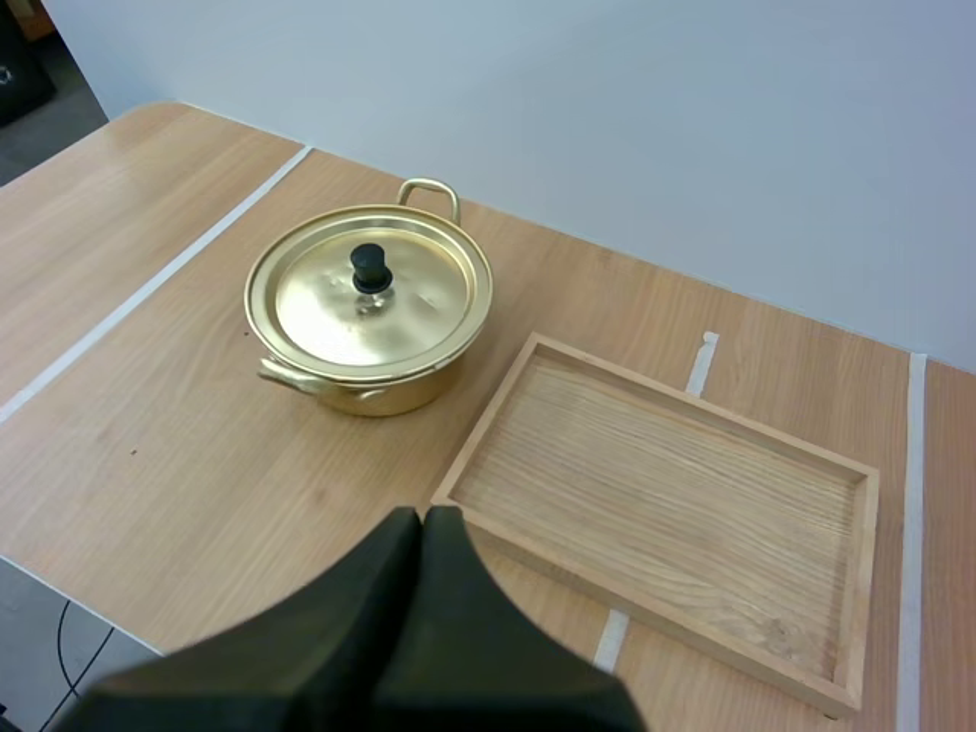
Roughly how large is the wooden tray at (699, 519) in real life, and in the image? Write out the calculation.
True span ≈ 25.8 cm
Edges: (487, 410), (868, 600)
Span in pixels = sqrt((868 - 487)^2 + (600 - 410)^2) = 426 px
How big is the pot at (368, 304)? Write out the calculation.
True span ≈ 16.0 cm
Edges: (270, 351), (486, 264)
Span in pixels = sqrt((486 - 270)^2 + (351 - 264)^2) = 233 px
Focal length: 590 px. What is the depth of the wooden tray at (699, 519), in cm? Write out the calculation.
Distance = focal length * true span / span in pixels = 590 * 25.8 / 426 = 35.7 cm
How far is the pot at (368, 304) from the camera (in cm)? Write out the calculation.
Distance = focal length * true span / span in pixels = 590 * 16.0 / 233 = 40.5 cm
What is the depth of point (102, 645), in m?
0.99
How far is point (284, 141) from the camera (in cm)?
63.1
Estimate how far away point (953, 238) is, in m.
0.41
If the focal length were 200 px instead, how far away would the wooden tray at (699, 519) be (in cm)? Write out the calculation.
Distance = focal length * true span / span in pixels = 200 * 25.8 / 426 = 12.1 cm
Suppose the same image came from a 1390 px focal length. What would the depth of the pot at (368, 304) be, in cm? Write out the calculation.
Distance = focal length * true span / span in pixels = 1390 * 16.0 / 233 = 95.5 cm
